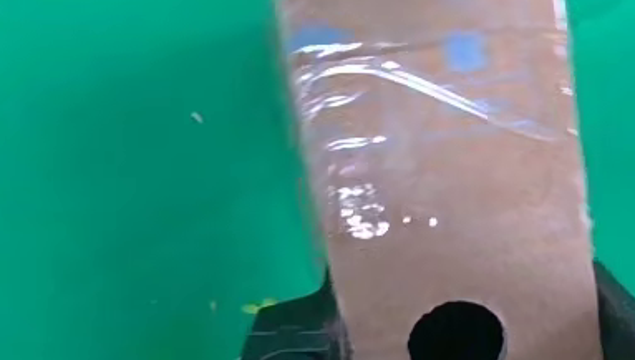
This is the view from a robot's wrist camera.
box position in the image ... (448, 175)
